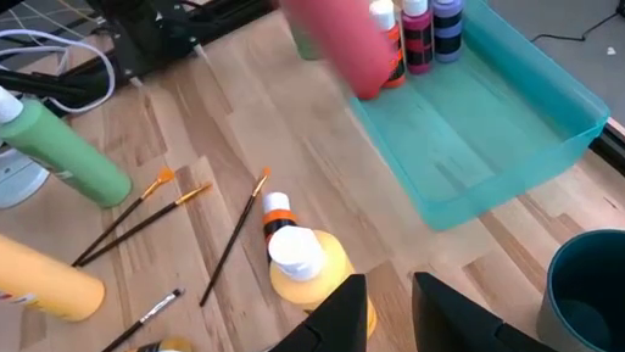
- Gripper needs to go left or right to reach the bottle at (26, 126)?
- left
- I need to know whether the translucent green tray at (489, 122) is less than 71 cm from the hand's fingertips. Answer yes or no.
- yes
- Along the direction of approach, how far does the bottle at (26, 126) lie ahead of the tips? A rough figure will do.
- 29 cm
